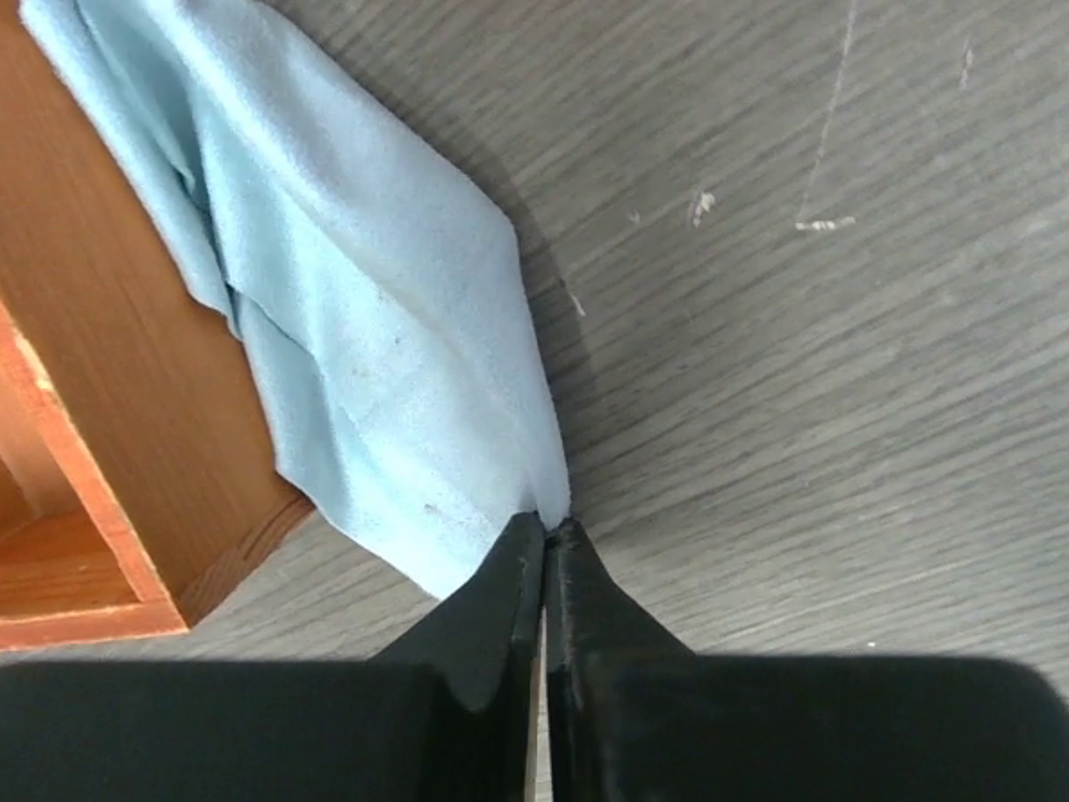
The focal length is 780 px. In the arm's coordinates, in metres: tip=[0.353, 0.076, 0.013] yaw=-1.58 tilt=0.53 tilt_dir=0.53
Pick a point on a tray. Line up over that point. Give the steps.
Tray: pixel (38, 378)
Going straight down, the gripper lands at: (546, 526)
Offset right in the picture ≈ -0.056 m
Offset up in the picture ≈ 0.043 m
Picture right, in the arm's axes = (cos(yaw), sin(yaw)) = (cos(-1.58), sin(-1.58)) = (-0.009, -1.000)
Picture up, in the arm's axes = (-sin(yaw), cos(yaw)) = (1.000, -0.009)
Move = offset right * picture right + offset up * picture up = -0.056 * (-0.009, -1.000) + 0.043 * (1.000, -0.009) = (0.044, 0.056) m
Target = tip + move = (0.353, 0.076) + (0.044, 0.056) = (0.397, 0.132) m
Distance to move = sqrt(0.044^2 + 0.056^2) = 0.071 m
Lined up before moving (within 0.02 m)? 0.071 >= 0.02, so no
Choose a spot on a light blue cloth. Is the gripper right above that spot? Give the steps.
Light blue cloth: pixel (363, 360)
Going straight down, the gripper lands at: (546, 526)
Offset right in the picture ≈ -0.030 m
Offset up in the picture ≈ 0.035 m
Picture right, in the arm's axes = (cos(yaw), sin(yaw)) = (cos(-1.58), sin(-1.58)) = (-0.009, -1.000)
Picture up, in the arm's axes = (-sin(yaw), cos(yaw)) = (1.000, -0.009)
Move = offset right * picture right + offset up * picture up = -0.030 * (-0.009, -1.000) + 0.035 * (1.000, -0.009) = (0.035, 0.030) m
Target = tip + move = (0.353, 0.076) + (0.035, 0.030) = (0.388, 0.106) m
Distance to move = sqrt(0.035^2 + 0.030^2) = 0.046 m
Lined up (within 0.02 m)? 0.046 >= 0.02, so no
